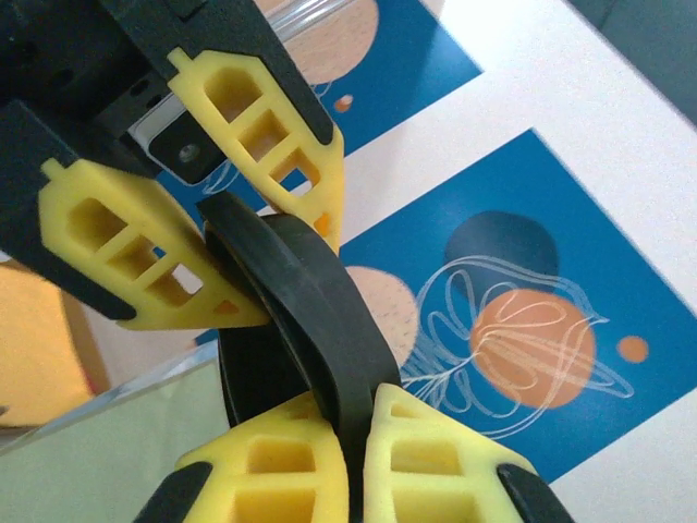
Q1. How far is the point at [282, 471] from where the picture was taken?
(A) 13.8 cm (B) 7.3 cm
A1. (B) 7.3 cm

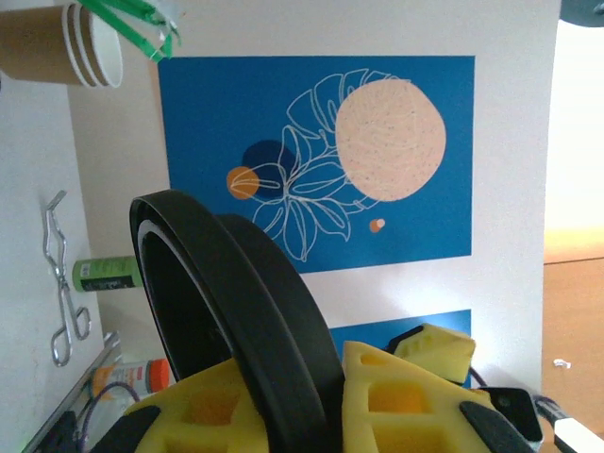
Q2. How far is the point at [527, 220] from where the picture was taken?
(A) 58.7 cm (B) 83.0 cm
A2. (B) 83.0 cm

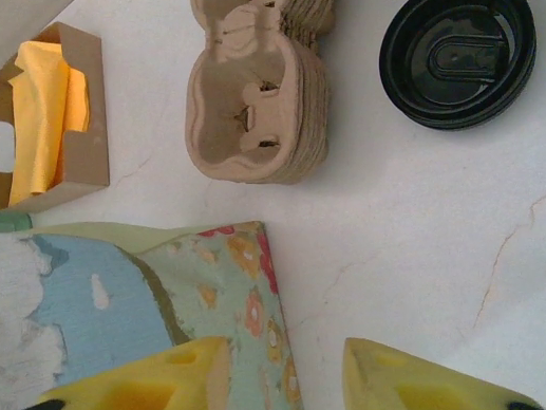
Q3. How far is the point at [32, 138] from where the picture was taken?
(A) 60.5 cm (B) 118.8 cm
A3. (A) 60.5 cm

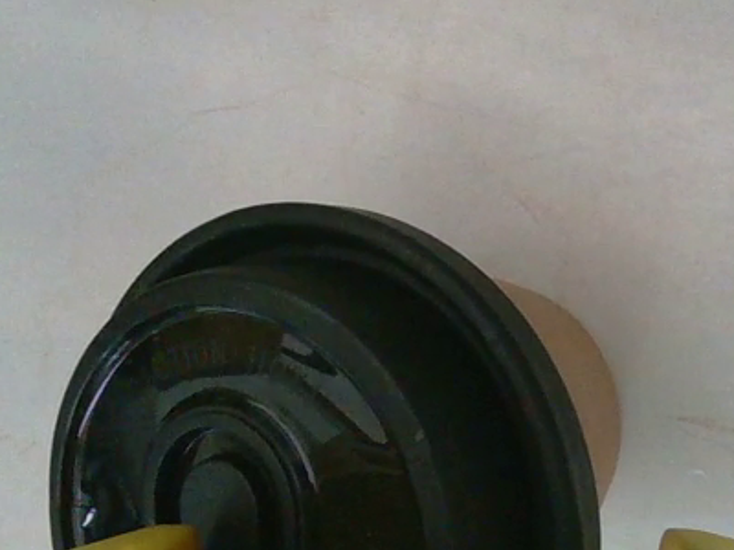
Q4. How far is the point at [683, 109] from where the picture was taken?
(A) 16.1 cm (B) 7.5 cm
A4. (A) 16.1 cm

